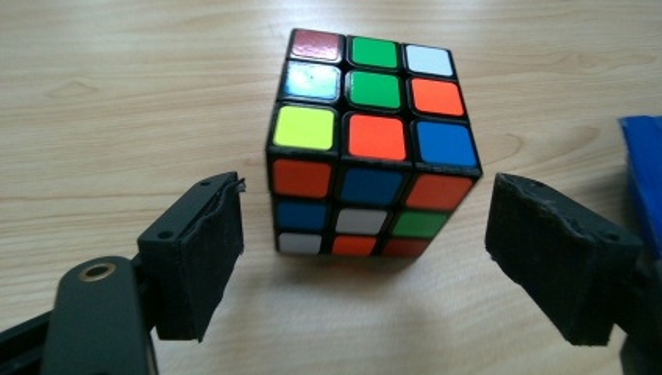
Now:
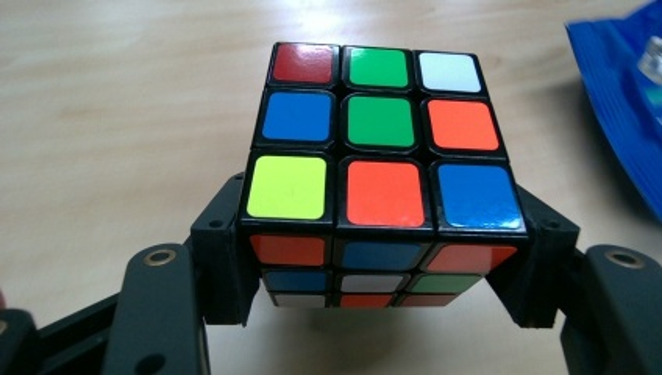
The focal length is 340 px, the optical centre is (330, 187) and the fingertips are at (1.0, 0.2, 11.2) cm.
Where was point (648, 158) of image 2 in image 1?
out of view
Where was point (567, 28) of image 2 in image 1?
[622, 123]
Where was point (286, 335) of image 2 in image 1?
out of view
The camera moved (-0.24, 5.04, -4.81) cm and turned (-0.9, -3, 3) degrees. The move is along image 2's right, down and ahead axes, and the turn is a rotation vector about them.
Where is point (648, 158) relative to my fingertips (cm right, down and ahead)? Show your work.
Match in image 1: out of view, so can't triangulate
Depth ≈ 14.3 cm
Right of the camera = (x − centre x) × depth / focal length = (648 − 330) × 14.3 / 340 = 13.4 cm
Down from the camera = (y − centre y) × depth / focal length = (158 − 187) × 14.3 / 340 = -1.2 cm
Offset = (right, down, depth) − fingertips = (13.4, -1.2, 14.3) − (1.0, 0.2, 11.2) = (12.4, -1.4, 3.1) cm
If I closed now, would that point be between the fingertips? no
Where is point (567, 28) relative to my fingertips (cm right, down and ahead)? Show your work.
Match in image 1: (622, 123)
Lens distortion: small
Without the rotation = (622, 123) rotated by (0.9, 3, -3) degrees = (651, 98)
Shift in x = 651 − 567 = 84 px
Pixels from centre = 651 − 330 = 321 px
Depth = (focal length × move right − pixels from centre × move ahead) / shift = (340 × (-0.24) − 321 × (-4.81)) / 84 = (-81.6 − (-1544.01)) / 84 = 1462.41 / 84 = 17.4 cm
Right of the camera ≈ 12.3 cm
Down from the camera ≈ -8.2 cm
Offset = (right, down, depth) − fingertips = (12.3, -8.2, 17.4) − (1.0, 0.2, 11.2) = (11.3, -8.4, 6.2) cm
If I closed now, would that point be between the fingertips? no
